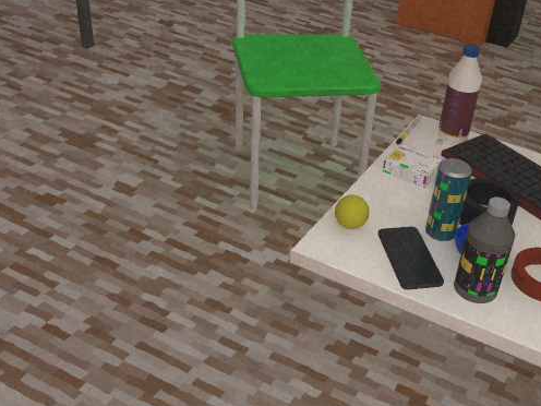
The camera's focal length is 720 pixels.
the phone at x=410, y=258 depth value (centimetres): 111.4
camera range to the bottle at x=460, y=97 (centimetres): 136.1
the spot at x=463, y=260 range from camera (centimetres): 103.4
closer to viewer the ball at x=351, y=212 vs the spot at x=521, y=350: spot at x=521, y=350
